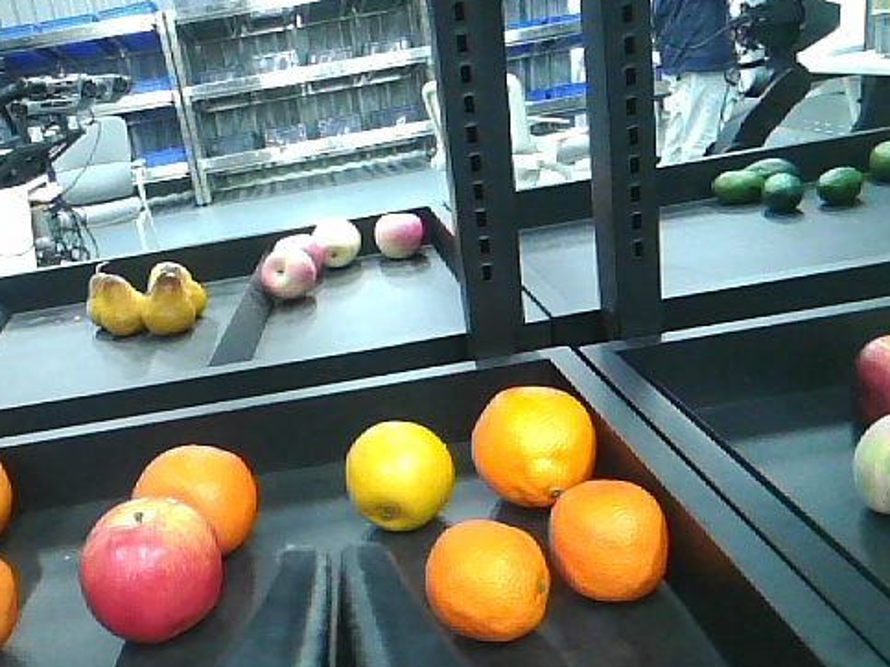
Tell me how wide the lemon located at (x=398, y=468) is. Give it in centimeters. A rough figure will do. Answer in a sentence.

Side to side, the width of the lemon located at (x=398, y=468) is about 8 centimeters.

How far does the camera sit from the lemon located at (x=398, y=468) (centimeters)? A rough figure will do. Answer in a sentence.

From the viewpoint of this photo, the lemon located at (x=398, y=468) is 68 centimeters away.

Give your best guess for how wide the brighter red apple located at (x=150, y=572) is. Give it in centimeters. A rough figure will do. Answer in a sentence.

From the image, the width of the brighter red apple located at (x=150, y=572) is estimated at 9 centimeters.

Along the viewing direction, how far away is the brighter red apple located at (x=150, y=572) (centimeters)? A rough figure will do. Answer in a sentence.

From where the picture was taken, the brighter red apple located at (x=150, y=572) is about 59 centimeters away.

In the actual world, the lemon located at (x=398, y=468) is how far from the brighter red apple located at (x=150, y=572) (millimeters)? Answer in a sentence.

A straight line from the lemon located at (x=398, y=468) to the brighter red apple located at (x=150, y=572) would be 199 millimeters long.

